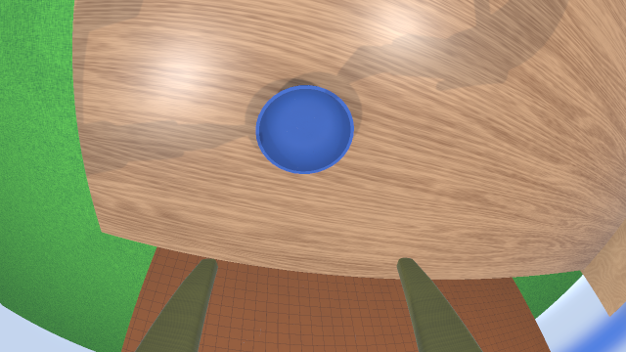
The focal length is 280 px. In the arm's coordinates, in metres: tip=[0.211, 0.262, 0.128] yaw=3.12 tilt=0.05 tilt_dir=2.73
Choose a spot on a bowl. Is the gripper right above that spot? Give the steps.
Bowl: pixel (304, 129)
Where the gripper would land: (298, 118)
Error right in the picture ≈ 0.006 m
Error up in the picture ≈ -0.012 m
Picture right, in the arm's axes = (cos(yaw), sin(yaw)) = (cos(3.12), sin(3.12)) = (-1.000, 0.022)
Picture up, in the arm's axes = (-sin(yaw), cos(yaw)) = (-0.022, -1.000)
Move = error right × picture right + error up × picture up = 0.006 × (-1.000, 0.022) + (-0.012) × (-0.022, -1.000) = (-0.006, 0.012) m
New position = tip + move = (0.211, 0.262) + (-0.006, 0.012) = (0.205, 0.274) m
Distance to move = √((-0.006)² + 0.012²) = 0.013 m
Lined up (within 0.02 m)? 0.013 < 0.02, so yes
